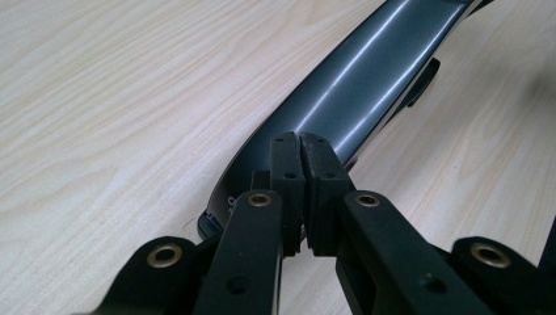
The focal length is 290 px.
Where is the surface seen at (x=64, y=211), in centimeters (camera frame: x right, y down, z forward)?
(-12.2, 3.1, 16.1)

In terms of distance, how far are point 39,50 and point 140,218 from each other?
0.157m

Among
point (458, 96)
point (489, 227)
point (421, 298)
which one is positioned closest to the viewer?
point (421, 298)

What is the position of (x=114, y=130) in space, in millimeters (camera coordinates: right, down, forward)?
(-108, -18, 188)

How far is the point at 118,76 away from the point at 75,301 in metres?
0.148

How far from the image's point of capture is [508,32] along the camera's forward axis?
0.294 m

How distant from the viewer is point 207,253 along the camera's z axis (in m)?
0.068

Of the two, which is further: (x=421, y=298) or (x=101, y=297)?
(x=101, y=297)

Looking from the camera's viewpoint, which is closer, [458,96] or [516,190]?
[516,190]

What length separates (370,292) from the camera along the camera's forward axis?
6.8cm

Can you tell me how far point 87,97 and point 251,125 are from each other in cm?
11.5

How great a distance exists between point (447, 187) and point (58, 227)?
9.73 inches

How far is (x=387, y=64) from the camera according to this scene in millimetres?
133

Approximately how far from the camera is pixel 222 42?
0.773 feet

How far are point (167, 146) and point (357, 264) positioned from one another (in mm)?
151

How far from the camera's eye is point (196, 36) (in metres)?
0.236

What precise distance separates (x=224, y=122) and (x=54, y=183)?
10.9cm

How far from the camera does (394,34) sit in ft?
0.441

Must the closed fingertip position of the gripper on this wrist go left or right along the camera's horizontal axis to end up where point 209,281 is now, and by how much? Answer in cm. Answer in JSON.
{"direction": "left", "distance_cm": 2.2}

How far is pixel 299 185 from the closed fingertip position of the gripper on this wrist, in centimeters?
3.1

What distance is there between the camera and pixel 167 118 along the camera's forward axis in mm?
197

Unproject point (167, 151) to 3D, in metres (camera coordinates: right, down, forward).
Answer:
(-0.072, -0.004, 0.186)

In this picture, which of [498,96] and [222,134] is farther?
[498,96]

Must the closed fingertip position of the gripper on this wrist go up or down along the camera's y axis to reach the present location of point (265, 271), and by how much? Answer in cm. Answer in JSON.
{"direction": "down", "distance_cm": 1.9}

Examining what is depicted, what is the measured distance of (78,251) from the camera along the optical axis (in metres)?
0.153

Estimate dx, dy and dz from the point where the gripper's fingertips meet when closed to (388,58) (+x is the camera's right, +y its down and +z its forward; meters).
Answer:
(0.042, -0.048, 0.021)

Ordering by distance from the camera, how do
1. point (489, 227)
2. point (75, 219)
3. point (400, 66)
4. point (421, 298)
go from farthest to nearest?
point (489, 227), point (75, 219), point (400, 66), point (421, 298)
